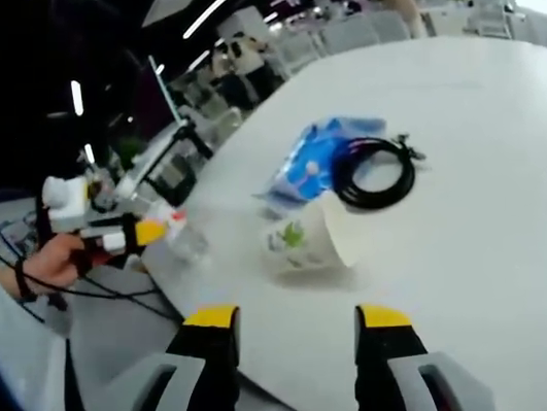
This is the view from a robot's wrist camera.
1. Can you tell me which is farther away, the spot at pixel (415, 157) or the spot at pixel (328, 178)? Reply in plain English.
I think the spot at pixel (328, 178).
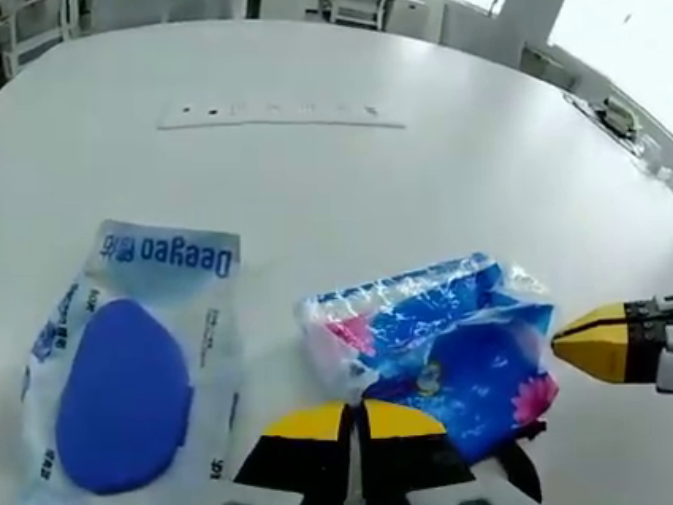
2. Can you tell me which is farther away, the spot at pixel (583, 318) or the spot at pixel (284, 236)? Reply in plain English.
I think the spot at pixel (284, 236).
